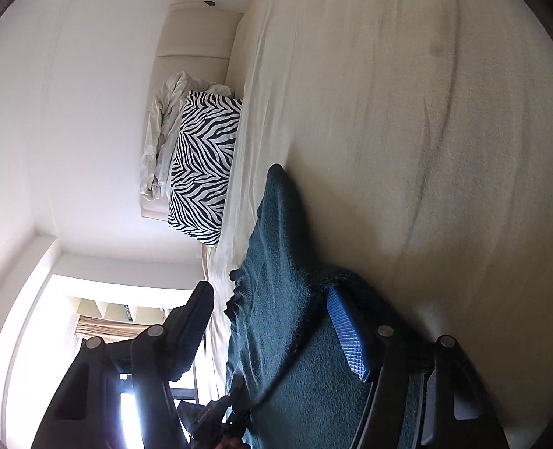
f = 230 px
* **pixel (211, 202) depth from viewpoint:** 75.6 cm.
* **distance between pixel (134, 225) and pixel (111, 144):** 82.8 cm.
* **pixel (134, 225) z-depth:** 188.5 cm.
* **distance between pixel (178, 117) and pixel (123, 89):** 109.4 cm.
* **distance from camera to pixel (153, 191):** 94.3 cm.
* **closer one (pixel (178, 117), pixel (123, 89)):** Pixel (178, 117).
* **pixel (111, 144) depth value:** 137.4 cm.
